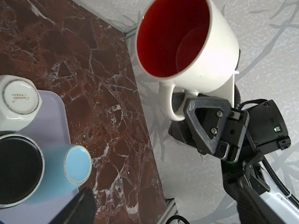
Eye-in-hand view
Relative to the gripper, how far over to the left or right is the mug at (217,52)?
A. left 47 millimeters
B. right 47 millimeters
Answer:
B
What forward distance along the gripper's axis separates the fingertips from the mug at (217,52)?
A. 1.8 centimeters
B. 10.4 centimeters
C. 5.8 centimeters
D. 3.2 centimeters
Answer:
B
